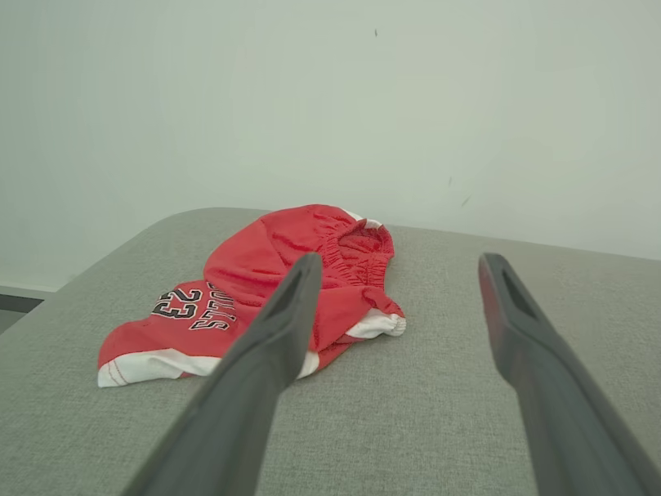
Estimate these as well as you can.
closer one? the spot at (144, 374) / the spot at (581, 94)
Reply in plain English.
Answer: The spot at (144, 374), by the look of it.
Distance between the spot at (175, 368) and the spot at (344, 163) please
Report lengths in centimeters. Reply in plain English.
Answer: Around 43.0 cm.
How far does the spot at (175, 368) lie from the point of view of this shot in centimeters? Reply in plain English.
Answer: 28.0 cm or so.
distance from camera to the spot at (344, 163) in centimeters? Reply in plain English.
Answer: I'd estimate 63.1 cm.
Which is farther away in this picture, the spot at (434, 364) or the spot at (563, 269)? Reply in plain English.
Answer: It's the spot at (563, 269).
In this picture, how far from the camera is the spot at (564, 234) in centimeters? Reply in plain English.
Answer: I'd estimate 62.8 cm.
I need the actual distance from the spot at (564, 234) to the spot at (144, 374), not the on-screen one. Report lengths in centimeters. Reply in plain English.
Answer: ~64.2 cm
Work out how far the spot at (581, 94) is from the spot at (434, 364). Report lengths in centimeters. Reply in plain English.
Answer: Straight line: 49.8 cm.
